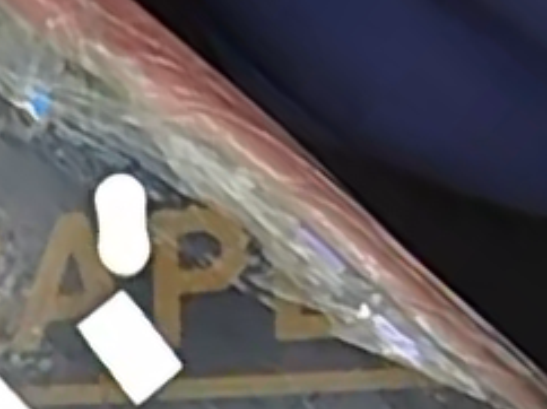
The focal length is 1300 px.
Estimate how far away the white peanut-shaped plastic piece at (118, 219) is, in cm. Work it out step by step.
Endpoints: (118, 172), (126, 278)
Actual span ≈ 2.9 cm
Span in the image = sqrt((126 - 118)^2 + (278 - 172)^2) = 106 px
Distance from the camera = focal length * actual span / span in the image = 1300 * 2.9 / 106 = 35.6 cm
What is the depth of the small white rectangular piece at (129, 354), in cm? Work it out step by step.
Endpoints: (98, 307), (162, 388)
Actual span ≈ 2.8 cm
Span in the image = sqrt((162 - 98)^2 + (388 - 307)^2) = 103 px
Distance from the camera = focal length * actual span / span in the image = 1300 * 2.8 / 103 = 35.3 cm
